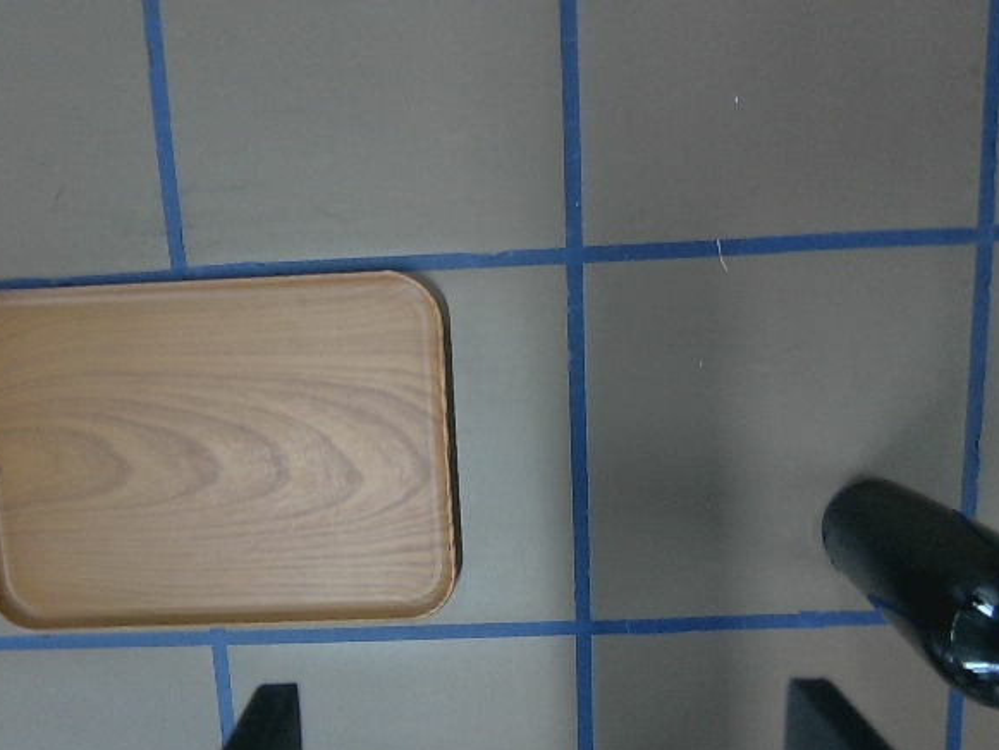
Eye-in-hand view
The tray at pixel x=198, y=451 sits 39.7 centimeters from the gripper's fingertips.
